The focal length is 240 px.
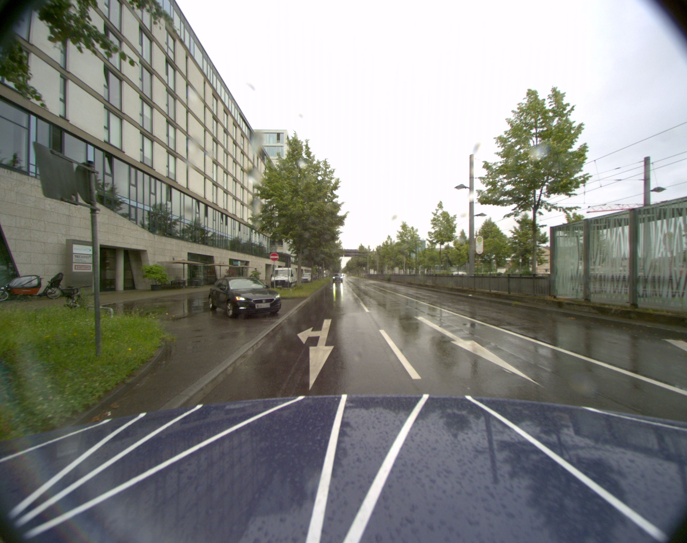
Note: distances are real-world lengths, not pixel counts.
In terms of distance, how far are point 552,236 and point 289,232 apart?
16498mm

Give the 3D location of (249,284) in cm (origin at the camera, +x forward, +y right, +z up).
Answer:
(1012, -399, -45)

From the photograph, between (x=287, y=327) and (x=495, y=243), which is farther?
(x=495, y=243)

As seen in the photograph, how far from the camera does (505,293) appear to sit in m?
11.4

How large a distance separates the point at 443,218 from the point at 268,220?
553 inches

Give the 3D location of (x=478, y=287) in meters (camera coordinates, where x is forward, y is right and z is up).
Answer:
(13.75, 7.60, -0.72)

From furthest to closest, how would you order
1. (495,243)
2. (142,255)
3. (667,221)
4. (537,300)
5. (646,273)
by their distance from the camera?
(495,243)
(142,255)
(537,300)
(646,273)
(667,221)

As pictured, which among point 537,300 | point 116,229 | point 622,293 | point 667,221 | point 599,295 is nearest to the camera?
point 667,221

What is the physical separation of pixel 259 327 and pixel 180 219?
78.2 feet

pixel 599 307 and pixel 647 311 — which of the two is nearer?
pixel 647 311

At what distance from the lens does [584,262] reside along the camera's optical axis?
761cm

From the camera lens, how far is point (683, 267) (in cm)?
556

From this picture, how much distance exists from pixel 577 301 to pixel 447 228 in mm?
11389

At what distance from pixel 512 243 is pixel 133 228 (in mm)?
52295

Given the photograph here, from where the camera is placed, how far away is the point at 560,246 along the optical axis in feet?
28.0

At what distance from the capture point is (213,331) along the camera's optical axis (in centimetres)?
700

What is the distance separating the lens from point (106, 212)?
16.9m

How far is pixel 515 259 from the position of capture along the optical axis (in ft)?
137

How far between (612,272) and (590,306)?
1.32m

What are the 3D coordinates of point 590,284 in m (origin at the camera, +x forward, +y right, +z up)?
(7.52, 7.64, -0.34)

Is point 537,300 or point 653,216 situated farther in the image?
point 537,300

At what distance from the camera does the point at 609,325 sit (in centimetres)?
630

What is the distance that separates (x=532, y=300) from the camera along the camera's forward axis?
9.78 meters
